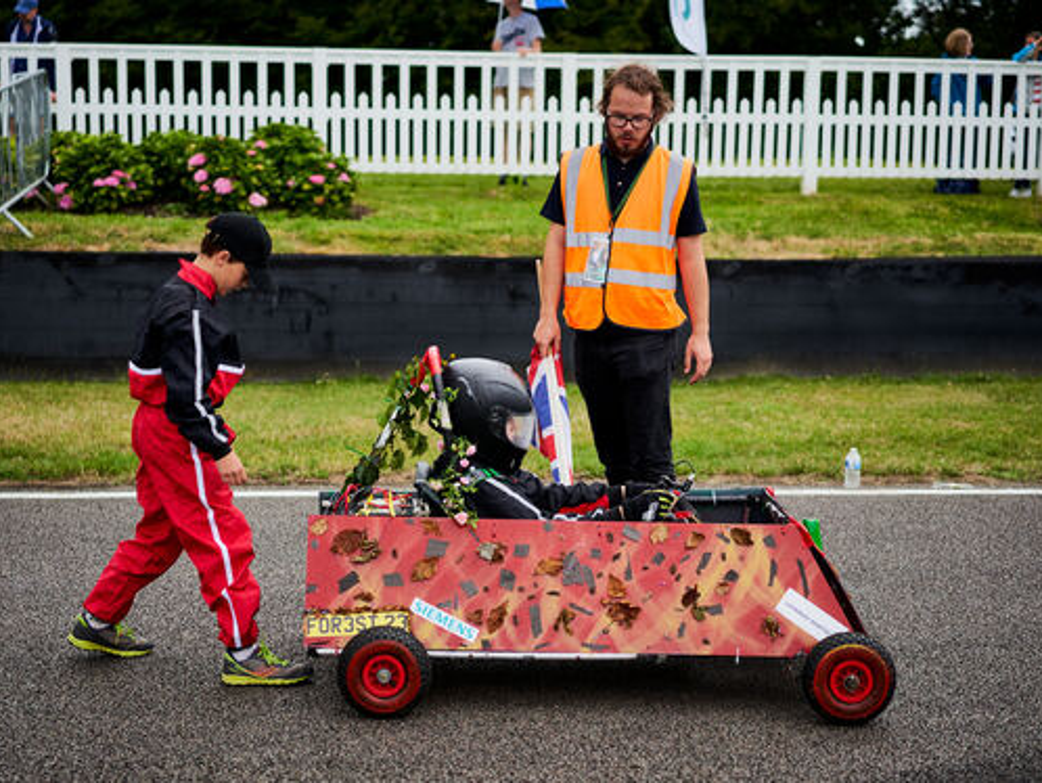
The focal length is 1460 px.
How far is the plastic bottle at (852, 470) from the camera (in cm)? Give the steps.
Edges: (853, 447), (852, 489)
Physical size ≈ 23.9 cm
Size in the image = √((853 − 852)² + (489 − 447)²) = 42 px
Depth = focal length × physical size / size in the image = 1460 × 23.9 / 42 = 830.8 cm
